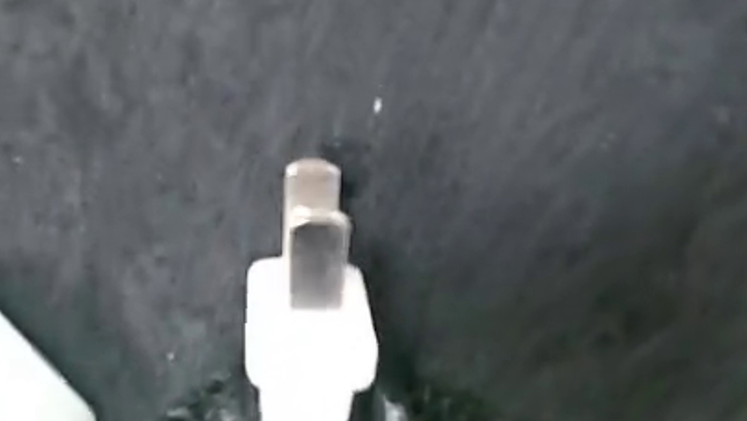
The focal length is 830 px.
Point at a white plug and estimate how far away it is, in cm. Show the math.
Location: (312, 353)
Endpoints: (246, 357), (377, 357)
Size in the image = 377 − 246 = 131 px
Real size ≈ 1.7 cm
Distance = focal length × real size ÷ size in the image = 830 × 1.7 ÷ 131 = 10.8 cm
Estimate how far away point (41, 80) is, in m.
0.10
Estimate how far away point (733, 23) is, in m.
0.09
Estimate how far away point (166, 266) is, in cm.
11.0
